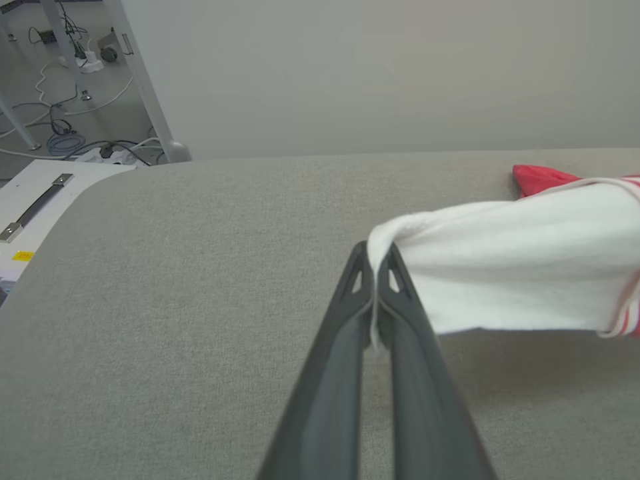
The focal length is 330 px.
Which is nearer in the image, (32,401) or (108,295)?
(32,401)

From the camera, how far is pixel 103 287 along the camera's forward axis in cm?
34.5

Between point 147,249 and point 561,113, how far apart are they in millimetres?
836

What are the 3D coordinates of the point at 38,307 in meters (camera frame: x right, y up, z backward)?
(-0.273, -0.065, -0.342)

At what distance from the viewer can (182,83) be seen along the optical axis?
0.622 meters

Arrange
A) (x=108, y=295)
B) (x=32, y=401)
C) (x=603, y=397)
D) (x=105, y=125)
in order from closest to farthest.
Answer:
(x=603, y=397) → (x=32, y=401) → (x=108, y=295) → (x=105, y=125)

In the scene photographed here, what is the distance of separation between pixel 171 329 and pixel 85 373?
0.236 feet

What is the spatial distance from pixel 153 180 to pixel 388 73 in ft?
1.469

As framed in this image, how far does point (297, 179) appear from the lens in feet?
1.458

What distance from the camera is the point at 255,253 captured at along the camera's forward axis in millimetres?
356

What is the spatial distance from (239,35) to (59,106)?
1.203 metres

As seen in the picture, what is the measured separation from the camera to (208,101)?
2.126 feet

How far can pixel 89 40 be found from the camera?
1.704 meters

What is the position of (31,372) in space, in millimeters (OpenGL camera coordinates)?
(-242, -112, -295)

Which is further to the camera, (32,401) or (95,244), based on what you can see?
(95,244)

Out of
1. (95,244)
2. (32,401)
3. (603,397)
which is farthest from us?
(95,244)

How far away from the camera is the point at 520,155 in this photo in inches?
19.08

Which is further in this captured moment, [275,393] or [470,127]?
[470,127]

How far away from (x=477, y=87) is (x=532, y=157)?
223 mm

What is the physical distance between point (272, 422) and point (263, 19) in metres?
0.581

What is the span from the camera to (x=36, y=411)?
273 millimetres

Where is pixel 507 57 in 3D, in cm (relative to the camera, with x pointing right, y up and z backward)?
(36.0, 35.3, -57.0)

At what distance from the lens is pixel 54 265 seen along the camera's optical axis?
0.378 metres
